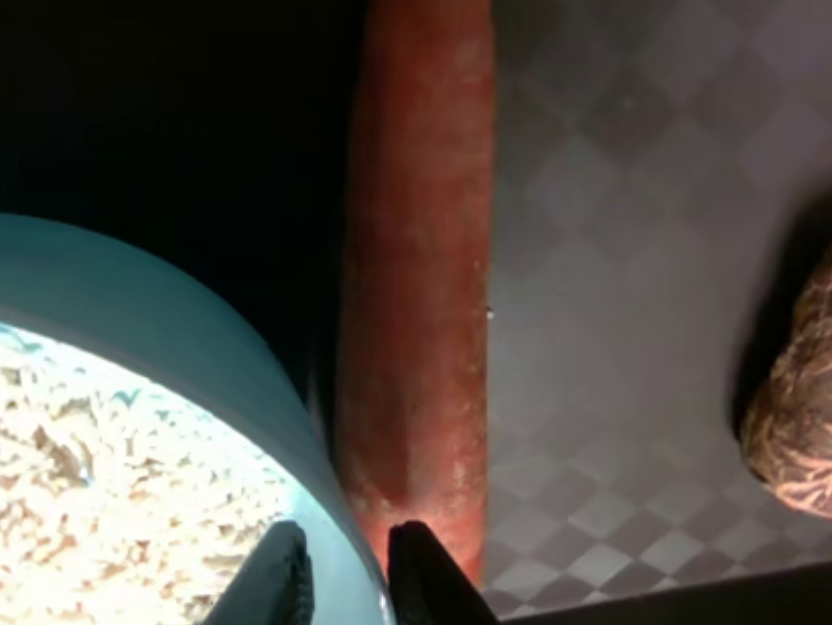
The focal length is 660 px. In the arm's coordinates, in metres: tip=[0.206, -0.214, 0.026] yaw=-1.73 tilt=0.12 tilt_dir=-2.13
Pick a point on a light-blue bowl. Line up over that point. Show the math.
Light-blue bowl: pixel (21, 270)
Going straight down, the gripper lands at: (335, 507)
Error right in the image ≈ -0.034 m
Error up in the image ≈ 0.046 m
Image right, in the arm's axes = (cos(yaw), sin(yaw)) = (cos(-1.73), sin(-1.73)) = (-0.159, -0.987)
Image up, in the arm's axes = (-sin(yaw), cos(yaw)) = (0.987, -0.159)
Move = error right × image right + error up × image up = -0.034 × (-0.159, -0.987) + 0.046 × (0.987, -0.159) = (0.051, 0.026) m
Target = tip + move = (0.206, -0.214) + (0.051, 0.026) = (0.257, -0.188) m
Length of the move = √(0.051² + 0.026²) = 0.057 m
Lined up already (within 0.02 m)? 0.057 ≥ 0.02, so no
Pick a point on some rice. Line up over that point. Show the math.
Rice: pixel (3, 512)
Going straight down, the gripper lands at: (335, 507)
Error right in the image ≈ -0.055 m
Error up in the image ≈ -0.006 m
Image right, in the arm's axes = (cos(yaw), sin(yaw)) = (cos(-1.73), sin(-1.73)) = (-0.159, -0.987)
Image up, in the arm's axes = (-sin(yaw), cos(yaw)) = (0.987, -0.159)
Move = error right × image right + error up × image up = -0.055 × (-0.159, -0.987) + (-0.006) × (0.987, -0.159) = (0.003, 0.055) m
Target = tip + move = (0.206, -0.214) + (0.003, 0.055) = (0.209, -0.159) m
Length of the move = √(0.003² + 0.055²) = 0.055 m
Lined up already (within 0.02 m)? 0.055 ≥ 0.02, so no
